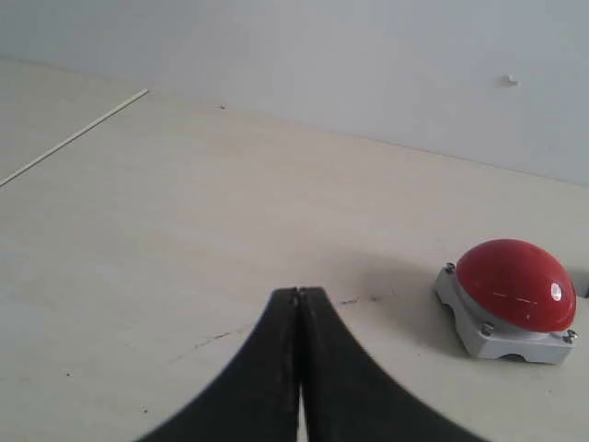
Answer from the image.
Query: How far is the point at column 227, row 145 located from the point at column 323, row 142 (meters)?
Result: 0.139 meters
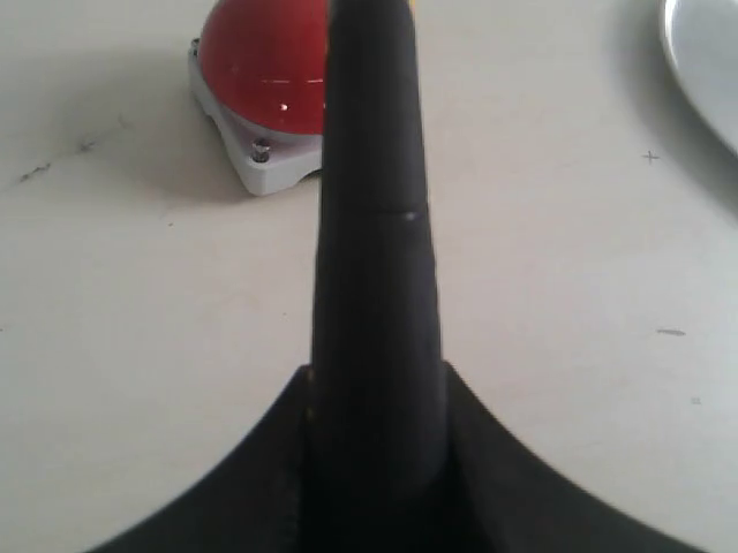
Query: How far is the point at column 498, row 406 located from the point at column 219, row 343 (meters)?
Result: 0.120 meters
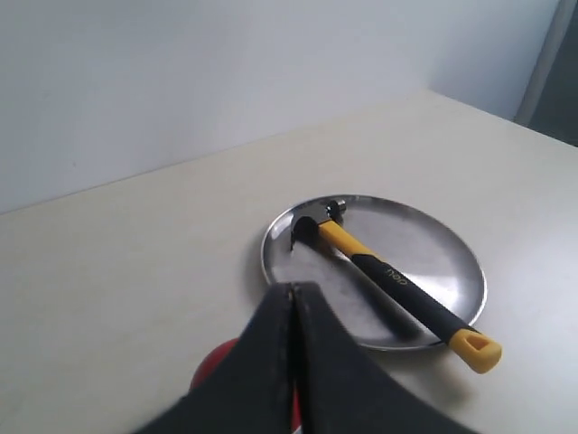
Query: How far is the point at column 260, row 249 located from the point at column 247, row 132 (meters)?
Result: 0.275 meters
